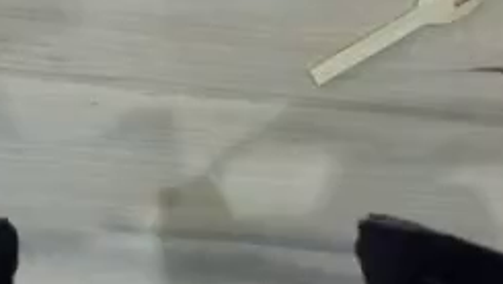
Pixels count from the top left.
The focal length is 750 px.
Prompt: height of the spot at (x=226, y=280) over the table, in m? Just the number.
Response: 0.000

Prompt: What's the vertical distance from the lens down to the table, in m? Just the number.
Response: 0.469

